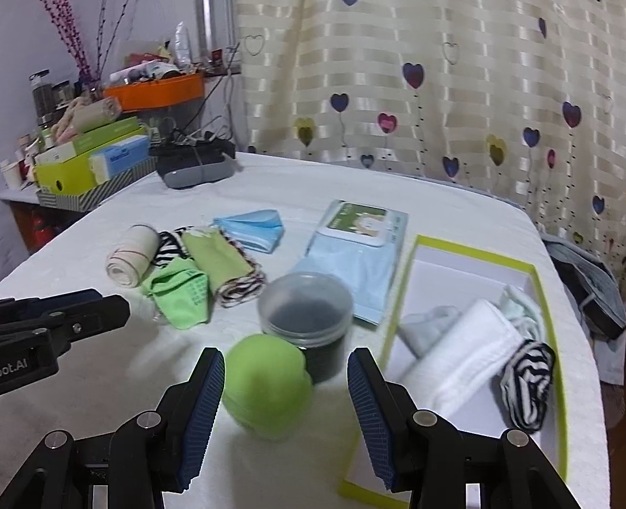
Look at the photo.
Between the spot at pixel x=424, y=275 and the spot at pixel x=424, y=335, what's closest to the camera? That would be the spot at pixel x=424, y=335.
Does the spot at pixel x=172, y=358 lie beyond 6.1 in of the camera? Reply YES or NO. YES
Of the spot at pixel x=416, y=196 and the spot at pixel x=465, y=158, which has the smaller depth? The spot at pixel x=416, y=196.
